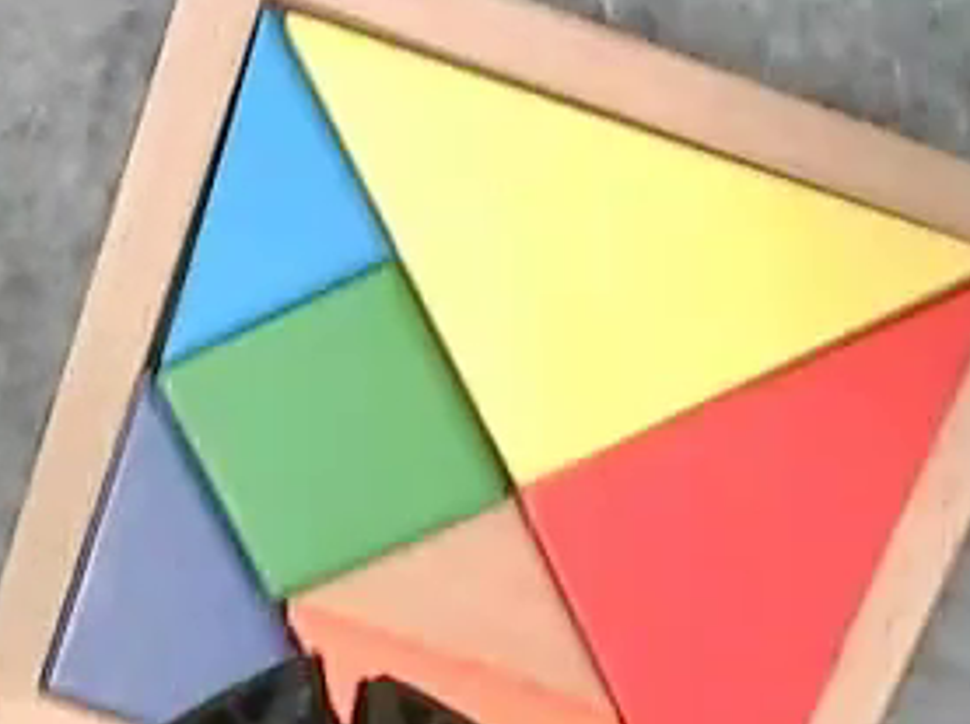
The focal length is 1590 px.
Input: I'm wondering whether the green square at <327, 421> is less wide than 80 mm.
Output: yes
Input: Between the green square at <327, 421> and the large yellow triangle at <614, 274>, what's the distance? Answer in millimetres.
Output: approximately 44 mm
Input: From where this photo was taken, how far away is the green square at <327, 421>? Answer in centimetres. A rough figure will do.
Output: approximately 22 cm
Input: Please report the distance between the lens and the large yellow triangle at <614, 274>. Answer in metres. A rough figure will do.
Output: approximately 0.21 m
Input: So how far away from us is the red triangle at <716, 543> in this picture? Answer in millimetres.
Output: approximately 217 mm
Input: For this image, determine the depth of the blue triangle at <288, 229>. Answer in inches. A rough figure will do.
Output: approximately 9 in
